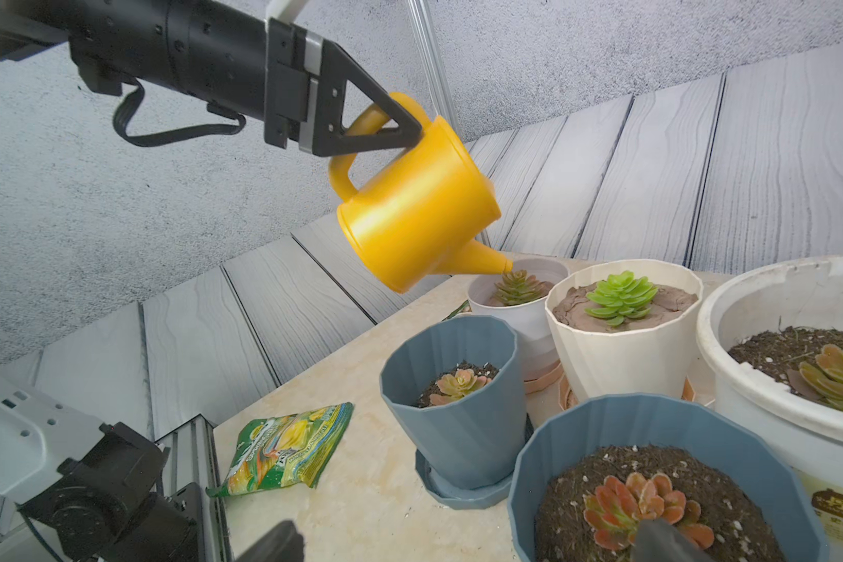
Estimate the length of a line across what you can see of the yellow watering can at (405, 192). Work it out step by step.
Real size ≈ 12.4 cm
Opposite edges: (337, 209), (482, 174)
Size in pixels = √((482 − 337)² + (209 − 174)²) = 149 px
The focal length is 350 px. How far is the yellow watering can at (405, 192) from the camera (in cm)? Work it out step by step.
Depth = focal length × real size / size in pixels = 350 × 12.4 / 149 = 29.1 cm
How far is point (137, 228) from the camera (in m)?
0.575
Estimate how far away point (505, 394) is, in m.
0.290
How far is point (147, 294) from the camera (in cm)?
61.1
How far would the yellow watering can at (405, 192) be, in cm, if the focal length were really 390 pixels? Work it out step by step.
Depth = focal length × real size / size in pixels = 390 × 12.4 / 149 = 32.5 cm
